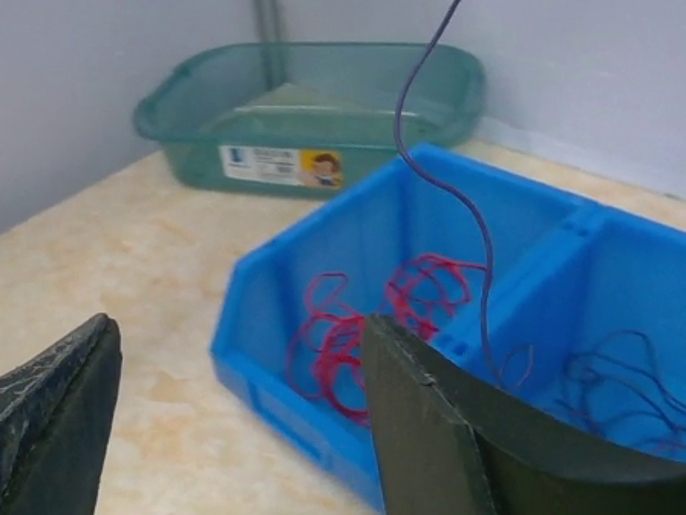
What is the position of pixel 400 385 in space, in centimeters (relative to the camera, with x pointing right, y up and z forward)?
(0.9, -2.2, 11.6)

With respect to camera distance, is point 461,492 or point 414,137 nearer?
point 461,492

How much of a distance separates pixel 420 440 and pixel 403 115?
0.75m

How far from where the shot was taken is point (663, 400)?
1.548 feet

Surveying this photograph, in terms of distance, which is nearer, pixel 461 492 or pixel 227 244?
pixel 461 492

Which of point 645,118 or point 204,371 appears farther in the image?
point 645,118

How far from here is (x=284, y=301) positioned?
0.48 m

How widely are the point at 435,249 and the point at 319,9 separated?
45.0 cm

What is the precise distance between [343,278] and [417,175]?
0.340 ft

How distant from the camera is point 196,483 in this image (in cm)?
44.0

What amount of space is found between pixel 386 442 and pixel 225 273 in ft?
1.64

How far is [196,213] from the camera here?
0.69 metres

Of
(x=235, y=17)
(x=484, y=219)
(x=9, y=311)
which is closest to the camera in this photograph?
(x=484, y=219)

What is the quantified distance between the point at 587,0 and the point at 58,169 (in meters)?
0.60

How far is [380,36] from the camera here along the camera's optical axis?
0.83m

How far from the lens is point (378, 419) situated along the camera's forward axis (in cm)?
13.3

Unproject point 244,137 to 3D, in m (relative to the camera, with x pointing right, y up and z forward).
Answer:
(-0.100, 0.120, 0.654)

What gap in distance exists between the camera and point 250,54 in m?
0.87

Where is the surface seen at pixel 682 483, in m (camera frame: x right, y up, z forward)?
(0.022, -0.015, 0.046)

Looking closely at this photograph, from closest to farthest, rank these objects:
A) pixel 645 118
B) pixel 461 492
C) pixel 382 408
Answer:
pixel 461 492 < pixel 382 408 < pixel 645 118

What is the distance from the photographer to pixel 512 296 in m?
0.40

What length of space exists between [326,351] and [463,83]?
15.13 inches

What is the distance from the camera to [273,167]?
26.27 inches
